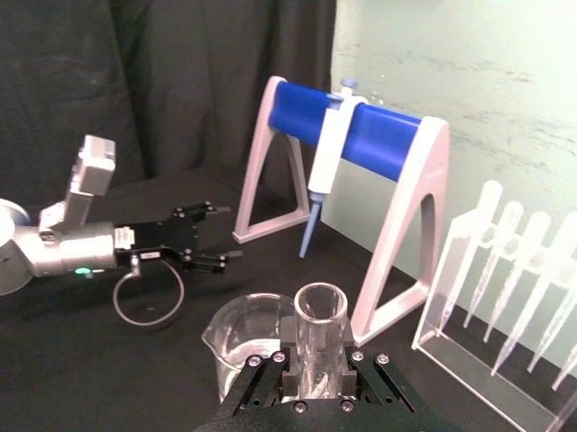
What distance separates the point at (520, 379) from the camera in inches? Use a full sentence. From the viewpoint of this photo, the point at (520, 379) is 16.4 inches away.
I want to know how far the point at (66, 334) is from the camera. I need it in inches. Use a full sentence. The depth of the point at (66, 334) is 17.4 inches.
Measure how far the point at (95, 175) and the point at (386, 59) are from each other. I need it in inches. Use a full sentence. The straight-line distance between the point at (95, 175) and the point at (386, 59) is 28.1 inches.
Camera distance of the point at (440, 167) in inches? Use a full sentence. The z-distance from the camera to the point at (440, 167) is 15.0 inches.
Using depth, how far is the point at (386, 298) from the point at (440, 167) in inches? Use a full sentence. A string stretched from the point at (386, 298) to the point at (440, 167) would measure 9.0 inches.
Can you measure the point at (202, 418) to the point at (520, 379) in inches? Use a full sentence. The real-world distance between the point at (202, 418) and the point at (520, 379) is approximately 14.5 inches.
Give me the range from the camera to the point at (386, 298). I need it in inches. Use a full sentence. The distance from the camera to the point at (386, 298) is 20.7 inches.
